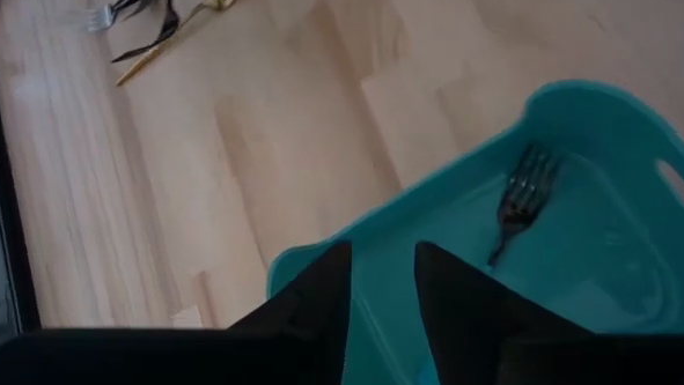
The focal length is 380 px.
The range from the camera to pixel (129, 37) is 0.418 m.
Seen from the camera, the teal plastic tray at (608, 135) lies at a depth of 0.170 m.
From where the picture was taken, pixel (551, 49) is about 0.220 m away.
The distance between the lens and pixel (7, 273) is 0.510 m.
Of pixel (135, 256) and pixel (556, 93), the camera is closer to pixel (556, 93).
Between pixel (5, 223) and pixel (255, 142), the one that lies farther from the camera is pixel (5, 223).
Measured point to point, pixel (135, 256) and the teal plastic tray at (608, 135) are 0.429 m apart.
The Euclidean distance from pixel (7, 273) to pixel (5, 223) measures 0.068 m.
